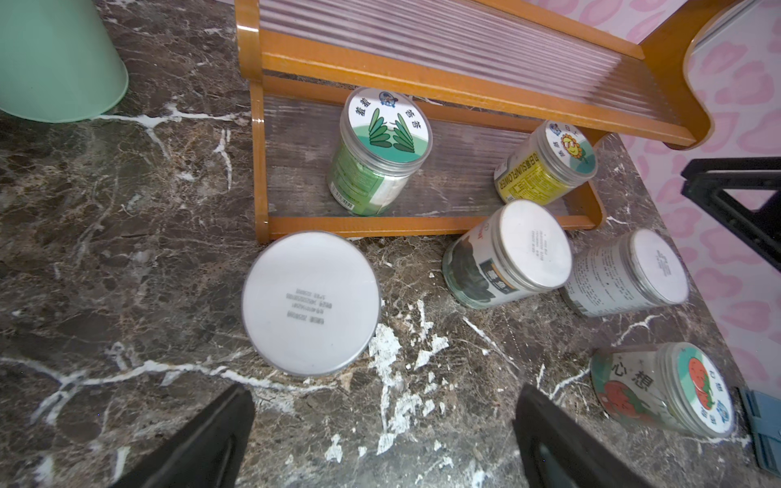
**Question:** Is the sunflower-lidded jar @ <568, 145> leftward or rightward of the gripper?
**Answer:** right

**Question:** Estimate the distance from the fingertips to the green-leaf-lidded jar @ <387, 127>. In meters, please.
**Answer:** 0.200 m

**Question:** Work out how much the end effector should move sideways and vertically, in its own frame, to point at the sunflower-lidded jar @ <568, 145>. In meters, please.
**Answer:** 0.220 m right / 0.039 m up

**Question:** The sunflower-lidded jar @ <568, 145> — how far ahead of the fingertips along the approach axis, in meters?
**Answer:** 0.272 m

